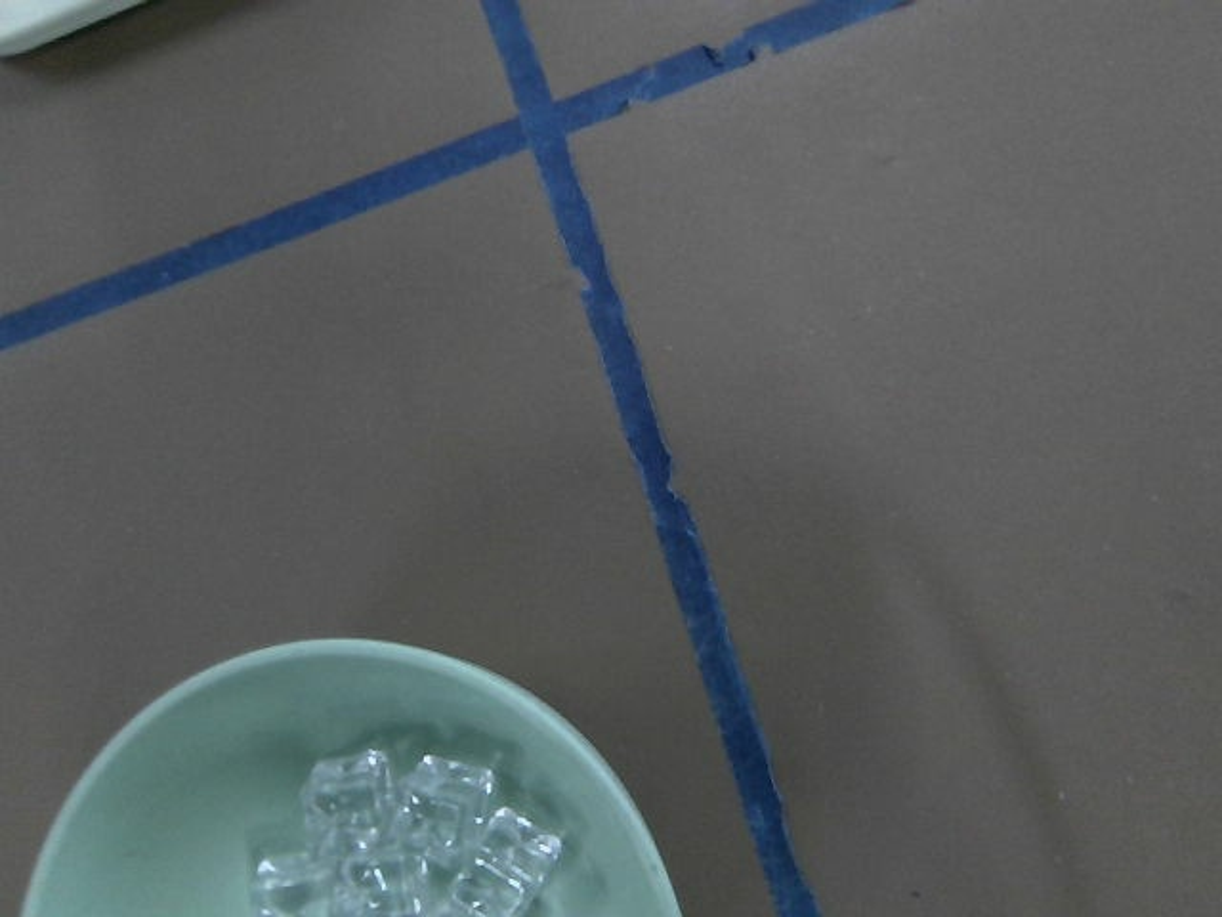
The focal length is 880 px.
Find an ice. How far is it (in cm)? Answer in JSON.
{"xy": [443, 793], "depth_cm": 21.5}
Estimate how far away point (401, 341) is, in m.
0.239
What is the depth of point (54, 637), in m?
0.245
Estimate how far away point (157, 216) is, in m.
0.253
